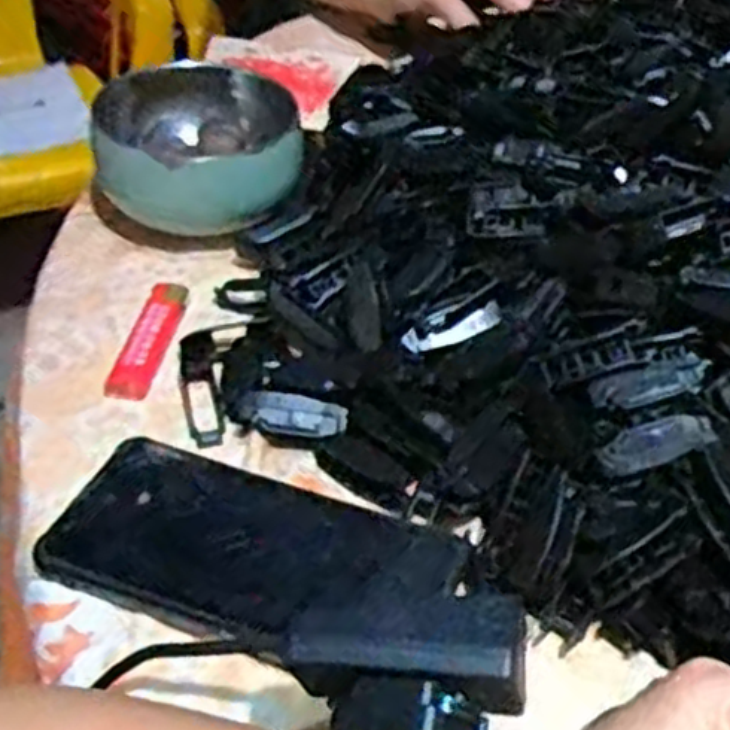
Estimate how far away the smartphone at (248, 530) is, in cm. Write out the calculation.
Opposite edges: (97, 471), (454, 584)
True size across the line of sight ≈ 15.3 cm
Size in pixels = √((454 - 97)² + (584 - 471)²) = 374 px
Focal length ≈ 990 px
Distance from the camera = focal length · true size / size in pixels = 990 · 15.3 / 374 = 40.5 cm
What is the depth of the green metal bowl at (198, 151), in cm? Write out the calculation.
Opposite edges: (90, 145), (305, 145)
True size across the line of sight ≈ 12.7 cm
Size in pixels = 305 - 90 = 215 px
Distance from the camera = focal length · true size / size in pixels = 990 · 12.7 / 215 = 58.5 cm
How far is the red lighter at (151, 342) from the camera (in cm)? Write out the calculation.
Opposite edges: (176, 284), (120, 399)
True size across the line of sight ≈ 6.6 cm
Size in pixels = √((176 - 120)² + (399 - 284)²) = 128 px
Distance from the camera = focal length · true size / size in pixels = 990 · 6.6 / 128 = 51.0 cm
